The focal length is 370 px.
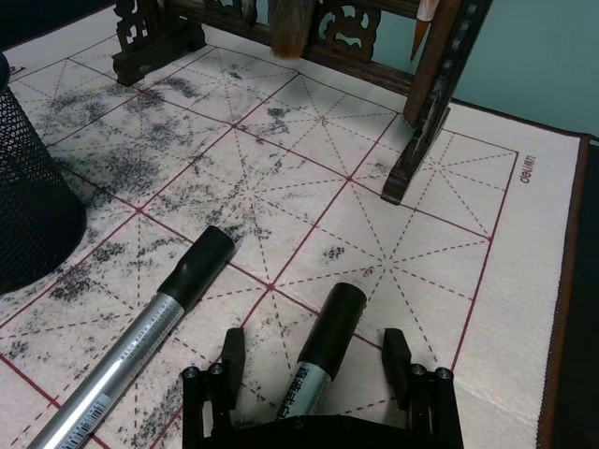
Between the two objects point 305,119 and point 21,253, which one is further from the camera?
point 305,119

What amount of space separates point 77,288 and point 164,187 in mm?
82

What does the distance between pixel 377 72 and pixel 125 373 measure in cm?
22.6

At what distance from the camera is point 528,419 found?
165 mm

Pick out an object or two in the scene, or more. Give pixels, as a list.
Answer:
- water-based marker (336, 313)

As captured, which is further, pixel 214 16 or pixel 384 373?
pixel 214 16

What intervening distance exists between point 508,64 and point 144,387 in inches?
13.71

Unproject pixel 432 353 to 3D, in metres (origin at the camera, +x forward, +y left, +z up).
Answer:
(0.182, -0.066, -0.064)

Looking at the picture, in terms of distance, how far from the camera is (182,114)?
0.295m

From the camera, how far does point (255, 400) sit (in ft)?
0.547

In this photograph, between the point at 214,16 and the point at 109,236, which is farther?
the point at 214,16

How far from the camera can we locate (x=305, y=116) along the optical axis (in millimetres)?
300

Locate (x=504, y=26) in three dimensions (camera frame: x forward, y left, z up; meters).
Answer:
(0.287, -0.161, 0.157)

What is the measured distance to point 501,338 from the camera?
188 millimetres

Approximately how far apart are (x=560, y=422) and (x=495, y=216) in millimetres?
123

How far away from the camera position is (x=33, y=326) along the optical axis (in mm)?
183

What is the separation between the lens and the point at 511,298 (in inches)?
7.97

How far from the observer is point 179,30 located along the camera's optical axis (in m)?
0.334
